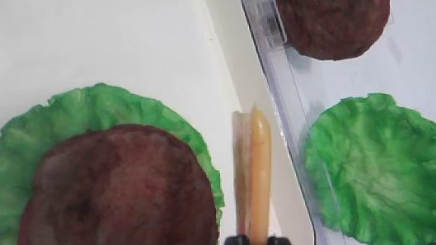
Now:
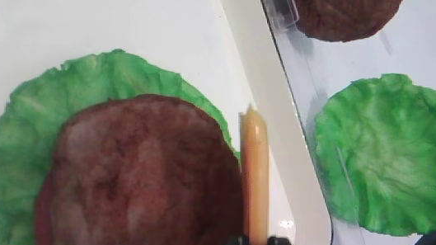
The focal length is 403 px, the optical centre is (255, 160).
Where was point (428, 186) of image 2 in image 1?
[413, 203]
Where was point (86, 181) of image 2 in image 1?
[59, 206]
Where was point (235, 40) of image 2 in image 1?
[225, 60]
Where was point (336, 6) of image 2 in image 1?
[325, 26]
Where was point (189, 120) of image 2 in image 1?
[160, 147]
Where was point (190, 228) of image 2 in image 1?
[157, 244]
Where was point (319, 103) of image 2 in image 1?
[313, 117]
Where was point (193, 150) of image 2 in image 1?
[163, 174]
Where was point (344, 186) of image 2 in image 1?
[332, 198]
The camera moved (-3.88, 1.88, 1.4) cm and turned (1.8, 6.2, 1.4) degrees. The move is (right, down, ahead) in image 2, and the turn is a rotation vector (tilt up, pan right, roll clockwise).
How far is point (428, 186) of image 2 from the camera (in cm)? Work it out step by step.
In image 1: (413, 203)
Lens distortion: small
With the camera's turn undone = (413, 203) rotated by (-1.8, -6.2, -1.4) degrees = (366, 211)
Shift in x = 366 - 428 = -62 px
Pixels from centre = 366 - 255 = 111 px
Depth = (focal length * move right - pixels from centre * move ahead) / shift = (403 * (-3.88) - 111 * 1.4) / (-62) = (-1563.64 - 155.4) / (-62) = -1719.04 / (-62) = 27.7 cm
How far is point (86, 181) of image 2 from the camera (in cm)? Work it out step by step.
In image 1: (59, 206)
Lens distortion: small
With the camera's turn undone = (59, 206) rotated by (-1.8, -6.2, -1.4) degrees = (2, 228)
Shift in x = 2 - 86 = -84 px
Pixels from centre = 2 - 255 = -253 px
Depth = (focal length * move right - pixels from centre * move ahead) / shift = (403 * (-3.88) - (-253) * 1.4) / (-84) = (-1563.64 - (-354.2)) / (-84) = -1209.44 / (-84) = 14.4 cm
